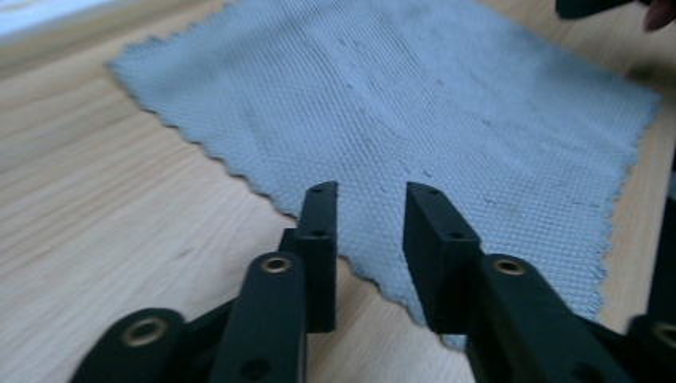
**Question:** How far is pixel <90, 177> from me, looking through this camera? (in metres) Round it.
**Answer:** 0.13 metres

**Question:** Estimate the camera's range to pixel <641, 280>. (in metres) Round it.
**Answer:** 0.16 metres

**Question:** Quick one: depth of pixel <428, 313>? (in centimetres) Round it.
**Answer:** 8 centimetres

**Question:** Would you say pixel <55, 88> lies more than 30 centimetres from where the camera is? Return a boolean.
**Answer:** false

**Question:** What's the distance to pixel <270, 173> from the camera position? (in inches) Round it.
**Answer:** 6 inches

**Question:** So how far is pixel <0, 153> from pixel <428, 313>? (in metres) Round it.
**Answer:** 0.16 metres

